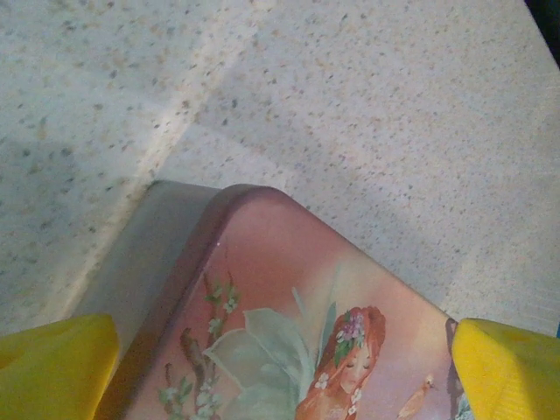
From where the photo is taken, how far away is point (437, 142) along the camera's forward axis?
0.981 ft

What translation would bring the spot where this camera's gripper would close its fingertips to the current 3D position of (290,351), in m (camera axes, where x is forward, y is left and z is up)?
(0.014, -0.002, -0.010)

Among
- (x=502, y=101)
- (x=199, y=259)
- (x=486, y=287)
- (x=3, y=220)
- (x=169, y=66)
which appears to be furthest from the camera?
(x=486, y=287)

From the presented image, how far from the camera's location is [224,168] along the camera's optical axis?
0.18 metres

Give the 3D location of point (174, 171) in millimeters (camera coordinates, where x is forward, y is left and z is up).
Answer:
(168, 52, 19)

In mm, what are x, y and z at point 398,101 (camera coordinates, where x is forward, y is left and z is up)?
(261, -91, 83)

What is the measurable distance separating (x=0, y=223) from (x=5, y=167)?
22 mm

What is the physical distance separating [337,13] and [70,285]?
21.6 centimetres

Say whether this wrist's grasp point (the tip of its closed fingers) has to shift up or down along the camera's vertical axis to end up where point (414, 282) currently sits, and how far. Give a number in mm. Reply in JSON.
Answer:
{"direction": "down", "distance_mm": 30}

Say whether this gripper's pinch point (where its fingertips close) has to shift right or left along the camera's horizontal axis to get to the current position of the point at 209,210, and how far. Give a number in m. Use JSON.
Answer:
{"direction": "left", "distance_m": 0.022}

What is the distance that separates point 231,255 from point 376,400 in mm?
98

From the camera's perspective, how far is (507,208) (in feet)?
1.31

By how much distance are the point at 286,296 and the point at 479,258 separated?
0.34m

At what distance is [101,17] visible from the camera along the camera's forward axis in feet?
0.47

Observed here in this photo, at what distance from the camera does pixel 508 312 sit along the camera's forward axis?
0.44 meters

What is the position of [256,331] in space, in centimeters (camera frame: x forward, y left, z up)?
(9.9, 0.7, -3.5)

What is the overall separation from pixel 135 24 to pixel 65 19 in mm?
27

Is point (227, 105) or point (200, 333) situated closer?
point (200, 333)

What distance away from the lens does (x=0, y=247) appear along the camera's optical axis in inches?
5.16

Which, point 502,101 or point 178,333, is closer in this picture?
point 178,333

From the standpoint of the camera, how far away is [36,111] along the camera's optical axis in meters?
0.13

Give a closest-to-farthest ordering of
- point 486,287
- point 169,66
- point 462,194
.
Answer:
point 169,66, point 462,194, point 486,287

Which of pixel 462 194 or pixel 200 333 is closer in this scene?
pixel 200 333

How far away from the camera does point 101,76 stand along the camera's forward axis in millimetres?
145

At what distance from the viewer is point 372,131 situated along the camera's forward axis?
0.25 meters

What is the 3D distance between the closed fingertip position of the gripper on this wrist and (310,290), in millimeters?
21

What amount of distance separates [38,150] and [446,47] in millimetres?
310
